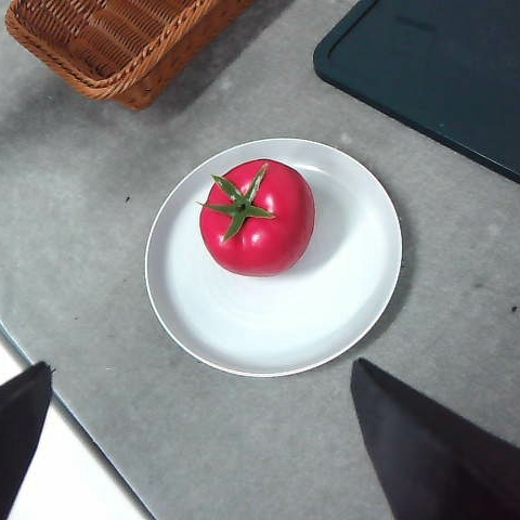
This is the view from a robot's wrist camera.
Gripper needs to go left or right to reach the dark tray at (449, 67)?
right

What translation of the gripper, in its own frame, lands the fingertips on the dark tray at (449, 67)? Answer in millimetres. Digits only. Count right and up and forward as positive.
[191, 72, 303]

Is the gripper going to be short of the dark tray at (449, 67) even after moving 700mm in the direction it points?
No.

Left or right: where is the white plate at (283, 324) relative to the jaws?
right

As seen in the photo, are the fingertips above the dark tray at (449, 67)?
No.

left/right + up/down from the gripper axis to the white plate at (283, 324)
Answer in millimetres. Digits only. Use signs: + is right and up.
[57, -96]

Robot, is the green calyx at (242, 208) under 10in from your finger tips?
Yes.

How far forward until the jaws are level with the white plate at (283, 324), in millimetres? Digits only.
200

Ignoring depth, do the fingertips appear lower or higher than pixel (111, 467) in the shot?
Higher.

